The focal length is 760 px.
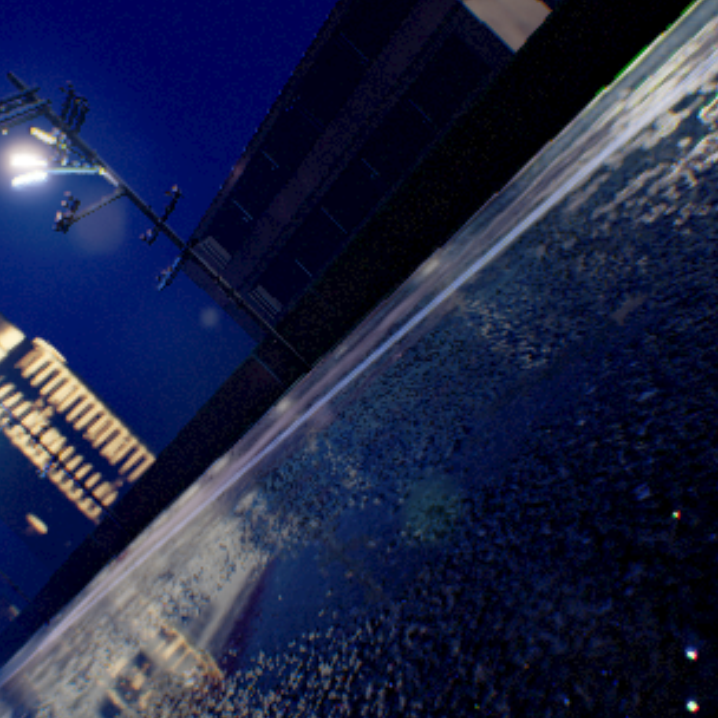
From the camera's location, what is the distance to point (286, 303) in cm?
3121

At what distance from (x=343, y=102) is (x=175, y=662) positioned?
24.7 meters

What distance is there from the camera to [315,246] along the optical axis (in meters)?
29.7

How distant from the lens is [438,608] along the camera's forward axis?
49.6 inches

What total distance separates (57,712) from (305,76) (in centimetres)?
2423

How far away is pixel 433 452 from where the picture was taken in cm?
213

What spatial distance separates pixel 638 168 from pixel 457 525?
2.27 metres

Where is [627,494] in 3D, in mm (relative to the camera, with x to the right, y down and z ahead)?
(355, 185, 1087)

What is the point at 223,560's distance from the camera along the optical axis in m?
3.70

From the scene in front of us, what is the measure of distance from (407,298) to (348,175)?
62.4ft

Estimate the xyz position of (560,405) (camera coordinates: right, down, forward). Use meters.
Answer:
(0.40, 0.09, 1.61)

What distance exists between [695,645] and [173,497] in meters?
24.1

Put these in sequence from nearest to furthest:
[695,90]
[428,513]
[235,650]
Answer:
[428,513]
[235,650]
[695,90]

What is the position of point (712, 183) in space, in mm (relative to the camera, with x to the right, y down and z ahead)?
(902, -459, 2118)

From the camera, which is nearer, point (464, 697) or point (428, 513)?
point (464, 697)

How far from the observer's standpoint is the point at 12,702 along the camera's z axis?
7888 millimetres

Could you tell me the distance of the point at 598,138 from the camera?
5.93 metres

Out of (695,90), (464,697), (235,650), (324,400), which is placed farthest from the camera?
(324,400)

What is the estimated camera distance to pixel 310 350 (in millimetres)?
17424

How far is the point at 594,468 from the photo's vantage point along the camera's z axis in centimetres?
124

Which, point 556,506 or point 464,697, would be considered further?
point 556,506

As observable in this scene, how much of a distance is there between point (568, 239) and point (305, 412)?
4.68 meters

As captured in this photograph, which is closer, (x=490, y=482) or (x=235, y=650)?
(x=490, y=482)
